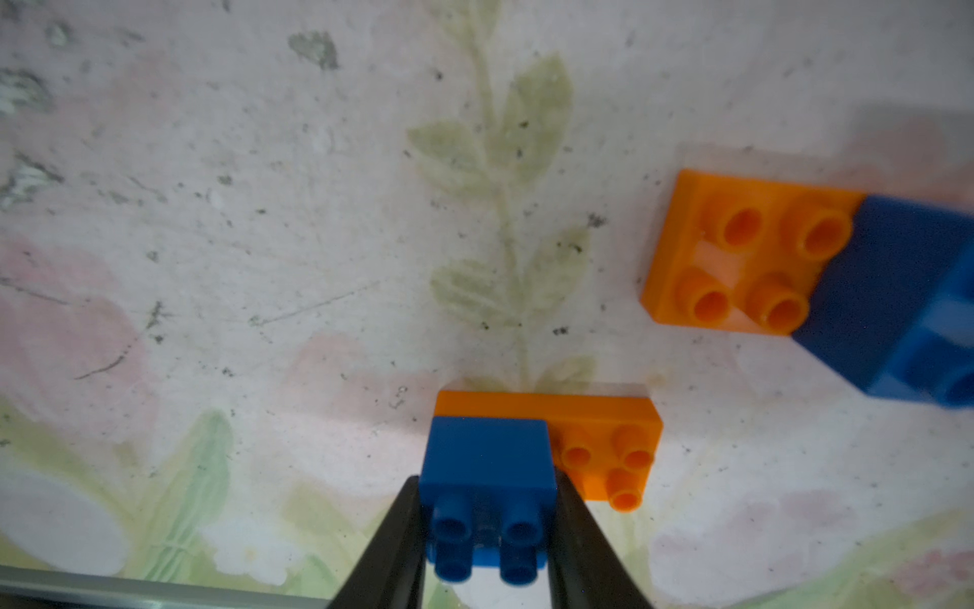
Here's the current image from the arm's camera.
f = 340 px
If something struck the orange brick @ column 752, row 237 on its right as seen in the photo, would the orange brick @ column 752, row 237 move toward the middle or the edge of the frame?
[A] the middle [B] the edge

A

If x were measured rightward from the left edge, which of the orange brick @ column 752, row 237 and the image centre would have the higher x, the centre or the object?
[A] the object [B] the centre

A

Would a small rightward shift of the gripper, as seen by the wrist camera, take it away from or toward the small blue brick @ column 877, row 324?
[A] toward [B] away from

A

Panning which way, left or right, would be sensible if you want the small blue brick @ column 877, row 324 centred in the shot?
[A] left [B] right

B

